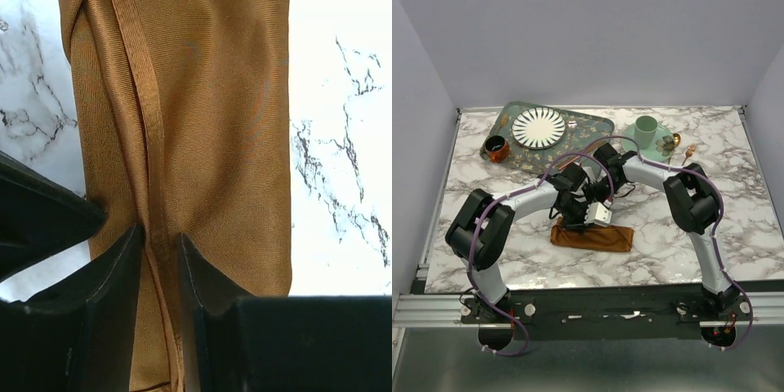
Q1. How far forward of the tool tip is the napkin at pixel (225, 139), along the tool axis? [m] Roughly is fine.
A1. 0.03

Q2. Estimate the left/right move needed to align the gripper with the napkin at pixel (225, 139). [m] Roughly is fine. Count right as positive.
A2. 0.03

